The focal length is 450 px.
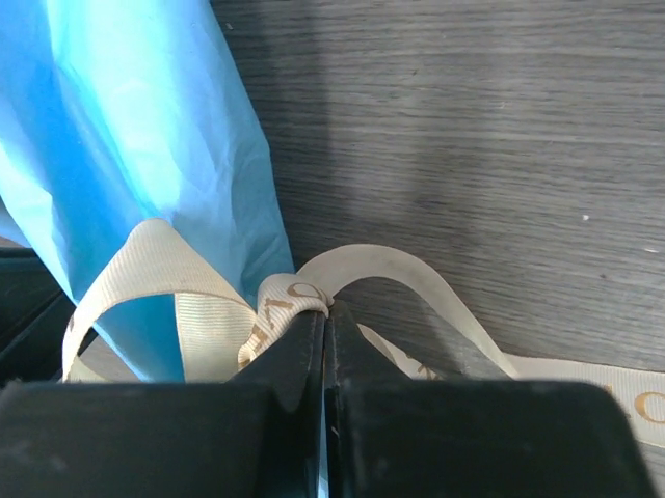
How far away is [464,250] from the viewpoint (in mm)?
164

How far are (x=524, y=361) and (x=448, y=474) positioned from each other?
15.1 cm

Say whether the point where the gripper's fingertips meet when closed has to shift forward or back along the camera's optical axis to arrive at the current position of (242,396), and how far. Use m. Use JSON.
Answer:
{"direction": "back", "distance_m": 0.114}

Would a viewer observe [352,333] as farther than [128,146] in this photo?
No

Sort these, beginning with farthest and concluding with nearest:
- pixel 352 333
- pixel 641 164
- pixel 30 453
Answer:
1. pixel 641 164
2. pixel 352 333
3. pixel 30 453

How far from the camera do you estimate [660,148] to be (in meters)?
0.13

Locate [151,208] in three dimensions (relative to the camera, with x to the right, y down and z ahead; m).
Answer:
(-0.065, -0.015, 0.161)

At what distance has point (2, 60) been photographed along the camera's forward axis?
148 mm

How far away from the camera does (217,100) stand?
0.15m

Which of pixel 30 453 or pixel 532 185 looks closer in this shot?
pixel 30 453

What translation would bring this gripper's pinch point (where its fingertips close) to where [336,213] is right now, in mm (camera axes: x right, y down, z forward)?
(5, -34, 32)

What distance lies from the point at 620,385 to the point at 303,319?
0.12 m

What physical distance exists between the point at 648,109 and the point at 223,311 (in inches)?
5.73

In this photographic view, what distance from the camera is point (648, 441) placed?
153 millimetres

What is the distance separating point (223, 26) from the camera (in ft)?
0.59

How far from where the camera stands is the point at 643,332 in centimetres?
14.6

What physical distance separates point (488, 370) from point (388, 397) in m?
0.15

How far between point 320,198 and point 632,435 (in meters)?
0.16

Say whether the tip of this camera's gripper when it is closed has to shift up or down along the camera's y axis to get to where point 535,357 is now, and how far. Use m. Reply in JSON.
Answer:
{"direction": "down", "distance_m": 0.020}

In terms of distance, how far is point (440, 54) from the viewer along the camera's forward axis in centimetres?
15.2

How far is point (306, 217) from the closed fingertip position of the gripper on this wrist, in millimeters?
51

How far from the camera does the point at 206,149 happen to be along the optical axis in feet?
0.50

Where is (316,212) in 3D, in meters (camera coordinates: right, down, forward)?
(-0.007, -0.015, 0.185)

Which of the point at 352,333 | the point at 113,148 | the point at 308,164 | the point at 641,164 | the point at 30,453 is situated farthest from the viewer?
the point at 308,164

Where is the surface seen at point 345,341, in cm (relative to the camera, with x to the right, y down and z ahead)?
(0.3, 2.1, 10.1)

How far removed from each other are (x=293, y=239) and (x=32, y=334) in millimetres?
116

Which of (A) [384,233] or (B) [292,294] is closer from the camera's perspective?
(B) [292,294]
